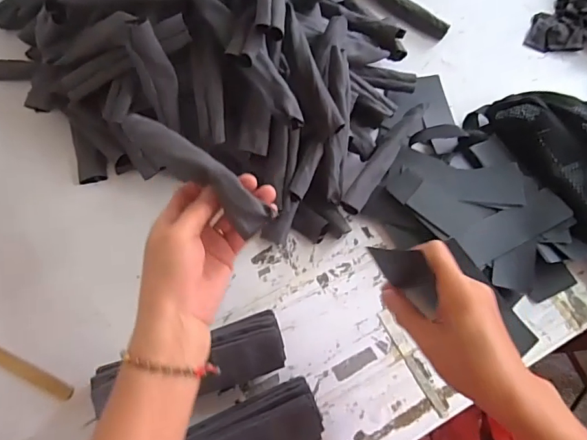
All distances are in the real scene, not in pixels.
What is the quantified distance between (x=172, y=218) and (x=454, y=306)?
0.781 feet

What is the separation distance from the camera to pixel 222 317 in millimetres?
537

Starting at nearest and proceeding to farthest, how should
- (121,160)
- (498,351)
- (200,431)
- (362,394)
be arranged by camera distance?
(498,351), (200,431), (362,394), (121,160)

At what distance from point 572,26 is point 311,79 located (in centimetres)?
47.9

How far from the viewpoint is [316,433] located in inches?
17.75

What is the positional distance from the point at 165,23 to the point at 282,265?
1.026 ft

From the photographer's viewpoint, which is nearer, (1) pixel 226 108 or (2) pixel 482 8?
(1) pixel 226 108

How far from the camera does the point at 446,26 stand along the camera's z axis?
0.71 metres

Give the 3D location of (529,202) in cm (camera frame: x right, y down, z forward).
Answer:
(29.0, -2.2, 56.1)

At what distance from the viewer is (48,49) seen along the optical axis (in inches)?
23.57

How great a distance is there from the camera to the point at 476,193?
57.3 cm

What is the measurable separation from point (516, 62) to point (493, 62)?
35 mm

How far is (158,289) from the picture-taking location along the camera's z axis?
356 mm

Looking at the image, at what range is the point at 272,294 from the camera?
1.806 ft

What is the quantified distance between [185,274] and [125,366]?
7.8 centimetres

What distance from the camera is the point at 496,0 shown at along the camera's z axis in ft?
2.49

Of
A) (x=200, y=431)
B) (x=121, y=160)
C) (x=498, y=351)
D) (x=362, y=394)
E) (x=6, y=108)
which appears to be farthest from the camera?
(x=6, y=108)

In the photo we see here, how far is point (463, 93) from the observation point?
67.6 centimetres

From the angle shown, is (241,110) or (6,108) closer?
(241,110)

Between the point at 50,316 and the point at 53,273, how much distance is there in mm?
53

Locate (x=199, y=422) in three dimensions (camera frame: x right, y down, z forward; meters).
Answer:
(-0.096, 0.205, 0.479)

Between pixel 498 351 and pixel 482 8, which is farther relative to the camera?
pixel 482 8

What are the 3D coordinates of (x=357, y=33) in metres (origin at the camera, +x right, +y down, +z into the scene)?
(0.094, -0.274, 0.659)
